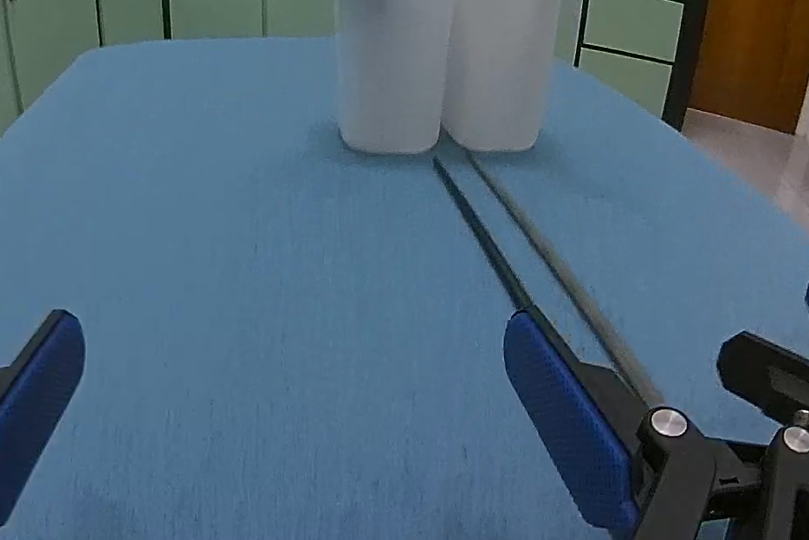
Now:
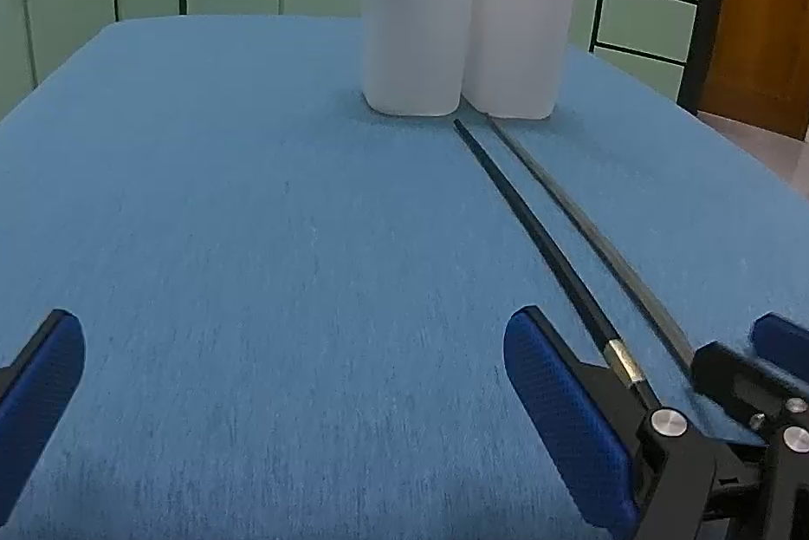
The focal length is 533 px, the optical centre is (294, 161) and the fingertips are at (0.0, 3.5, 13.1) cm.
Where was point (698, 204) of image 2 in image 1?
[683, 239]
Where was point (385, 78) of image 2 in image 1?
[361, 115]
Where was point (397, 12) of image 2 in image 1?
[372, 47]
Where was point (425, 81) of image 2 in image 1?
[403, 118]
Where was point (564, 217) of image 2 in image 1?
[542, 264]
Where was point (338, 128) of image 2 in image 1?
[314, 167]
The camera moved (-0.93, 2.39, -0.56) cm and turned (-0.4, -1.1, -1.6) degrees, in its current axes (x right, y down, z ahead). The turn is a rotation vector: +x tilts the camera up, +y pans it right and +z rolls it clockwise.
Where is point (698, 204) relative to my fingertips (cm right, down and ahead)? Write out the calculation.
Same point in image 1: (683, 239)
Lens distortion: too large to triangulate
Depth by eye: about 24.8 cm
Right of the camera: about 24.0 cm
Down from the camera: about 2.6 cm
Offset = (right, down, depth) - fingertips = (24.0, 2.6, 24.8) - (0.0, 3.5, 13.1) = (24.0, -0.9, 11.7) cm
Between the fingers? no
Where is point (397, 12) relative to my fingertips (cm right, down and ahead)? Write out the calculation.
Same point in image 1: (372, 47)
Lens distortion: too large to triangulate
Depth by eye: about 31.7 cm
Right of the camera: about 6.4 cm
Down from the camera: about -9.2 cm
Offset = (right, down, depth) - fingertips = (6.4, -9.2, 31.7) - (0.0, 3.5, 13.1) = (6.4, -12.7, 18.6) cm
Between the fingers? no
